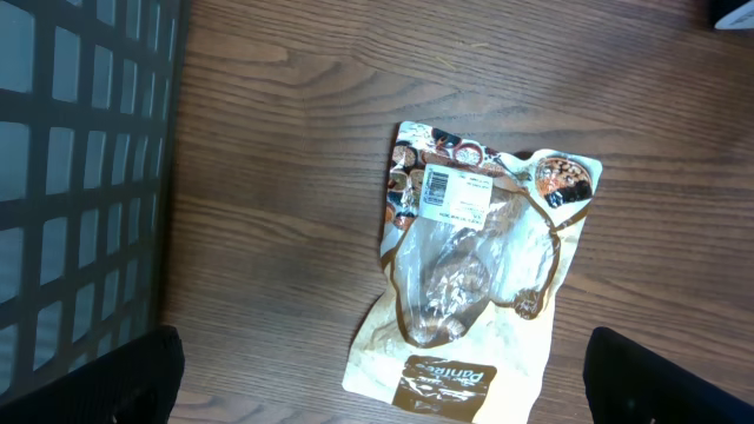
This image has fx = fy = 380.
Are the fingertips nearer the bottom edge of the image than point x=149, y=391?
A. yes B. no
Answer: B
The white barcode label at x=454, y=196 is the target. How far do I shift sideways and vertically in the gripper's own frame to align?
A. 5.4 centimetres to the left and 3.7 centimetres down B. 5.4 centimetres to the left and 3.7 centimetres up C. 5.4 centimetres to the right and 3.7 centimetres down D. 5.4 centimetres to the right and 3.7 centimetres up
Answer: C
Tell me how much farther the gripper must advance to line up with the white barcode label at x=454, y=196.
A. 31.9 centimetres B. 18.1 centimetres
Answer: B
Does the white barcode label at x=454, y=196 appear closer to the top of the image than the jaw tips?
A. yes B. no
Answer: A
